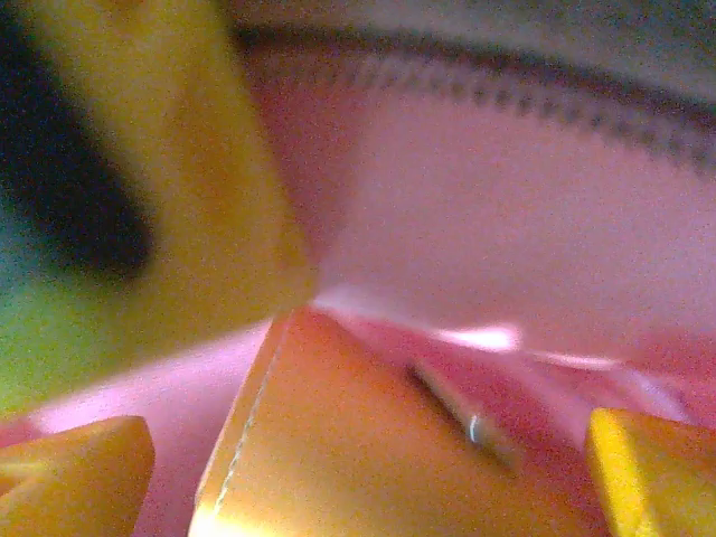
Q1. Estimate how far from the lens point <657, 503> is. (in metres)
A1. 0.071 metres

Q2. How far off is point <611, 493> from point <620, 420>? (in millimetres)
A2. 15 millimetres

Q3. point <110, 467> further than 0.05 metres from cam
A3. Yep

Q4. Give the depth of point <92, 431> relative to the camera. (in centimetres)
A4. 8.2 centimetres

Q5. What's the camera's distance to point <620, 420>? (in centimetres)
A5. 8.2 centimetres

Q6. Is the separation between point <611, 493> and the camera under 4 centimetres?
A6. Nope

